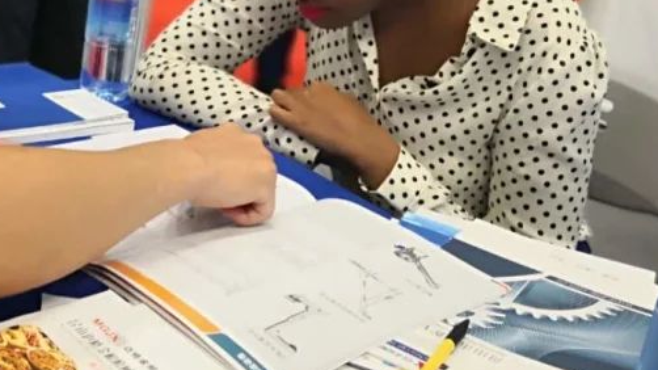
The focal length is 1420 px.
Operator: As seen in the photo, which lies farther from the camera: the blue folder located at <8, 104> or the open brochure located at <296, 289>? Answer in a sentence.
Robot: Given the blue folder located at <8, 104> and the open brochure located at <296, 289>, the farther one from the lens is the blue folder.
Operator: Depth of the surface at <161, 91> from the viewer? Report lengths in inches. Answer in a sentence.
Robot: The surface at <161, 91> is at a depth of 59 inches.
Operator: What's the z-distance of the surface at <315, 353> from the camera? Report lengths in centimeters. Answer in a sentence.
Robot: The surface at <315, 353> lies at roughly 100 centimeters from the camera.
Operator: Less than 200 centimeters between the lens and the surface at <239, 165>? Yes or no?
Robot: yes
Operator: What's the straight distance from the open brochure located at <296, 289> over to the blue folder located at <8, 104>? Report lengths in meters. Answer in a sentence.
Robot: The straight-line distance between the open brochure located at <296, 289> and the blue folder located at <8, 104> is 0.46 meters.
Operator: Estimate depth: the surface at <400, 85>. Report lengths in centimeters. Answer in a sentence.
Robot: Seen from the camera, the surface at <400, 85> lies at a depth of 148 centimeters.
